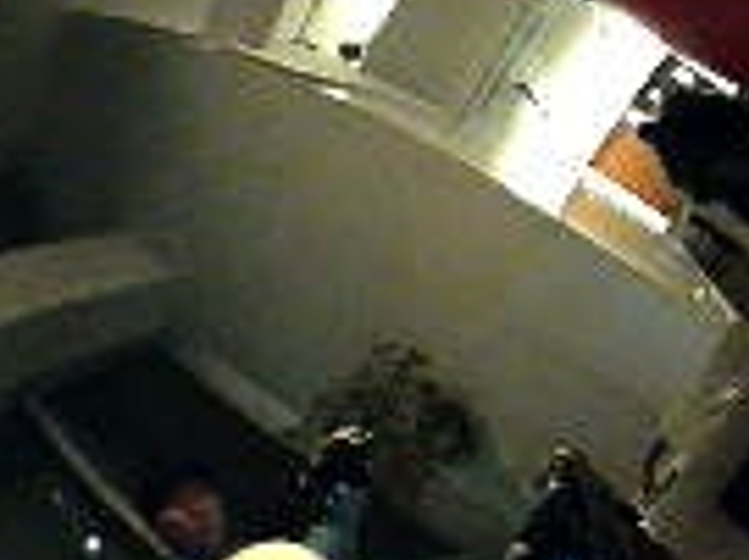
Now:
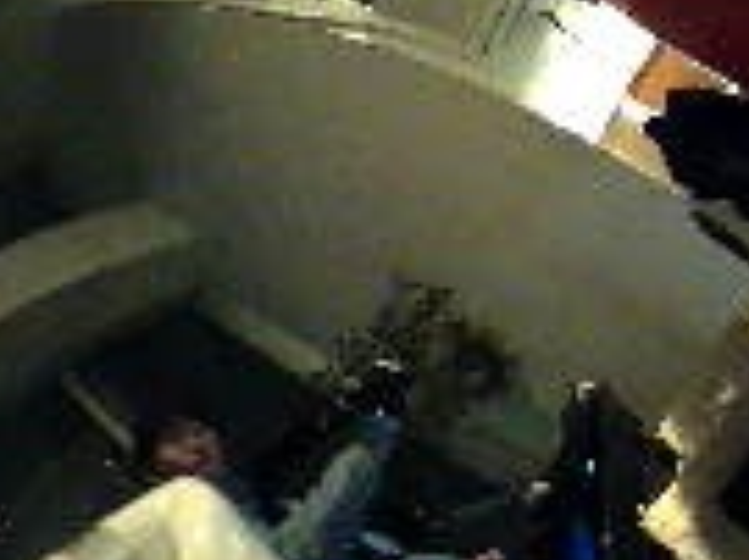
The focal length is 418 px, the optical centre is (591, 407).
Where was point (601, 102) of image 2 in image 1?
[564, 176]
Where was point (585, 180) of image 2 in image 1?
[546, 250]
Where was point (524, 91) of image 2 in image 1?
[493, 161]
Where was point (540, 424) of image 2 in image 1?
[503, 488]
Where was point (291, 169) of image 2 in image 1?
[270, 221]
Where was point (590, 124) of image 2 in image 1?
[553, 197]
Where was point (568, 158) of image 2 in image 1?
[531, 228]
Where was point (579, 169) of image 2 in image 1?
[541, 239]
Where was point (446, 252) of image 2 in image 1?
[416, 312]
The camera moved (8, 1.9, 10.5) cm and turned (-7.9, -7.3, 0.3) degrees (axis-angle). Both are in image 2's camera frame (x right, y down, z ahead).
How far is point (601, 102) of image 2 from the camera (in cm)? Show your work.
Match in image 1: (564, 176)
Lens distortion: too large to triangulate
Depth by eye ≈ 377.5 cm
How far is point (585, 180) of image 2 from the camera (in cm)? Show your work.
Match in image 1: (546, 250)
Lens distortion: too large to triangulate
Depth by eye ≈ 151.2 cm
